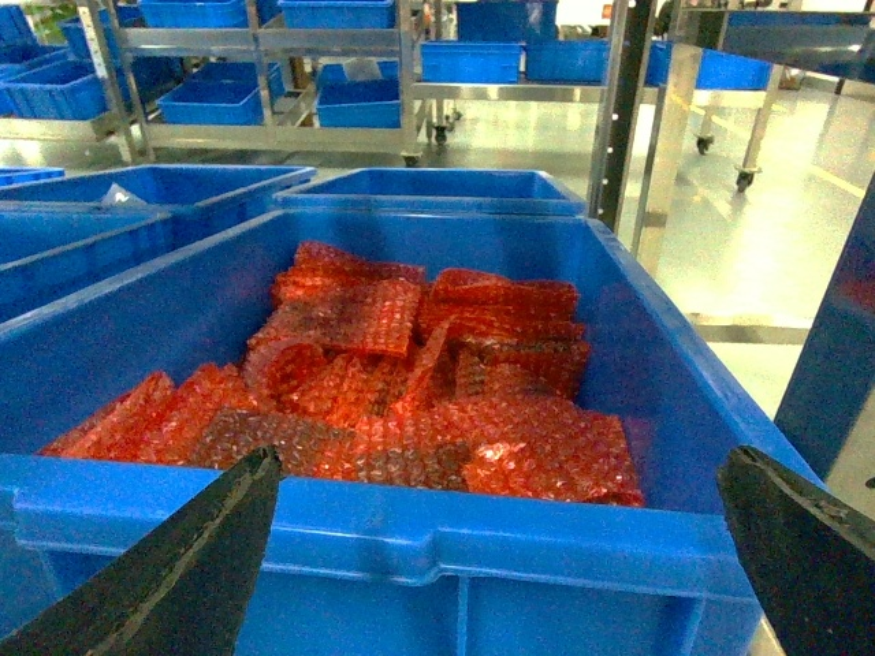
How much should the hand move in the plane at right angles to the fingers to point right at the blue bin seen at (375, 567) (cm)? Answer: Left 2.8 cm; down 5.5 cm
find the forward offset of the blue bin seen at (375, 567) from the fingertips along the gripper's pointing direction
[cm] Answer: About 1.9 cm
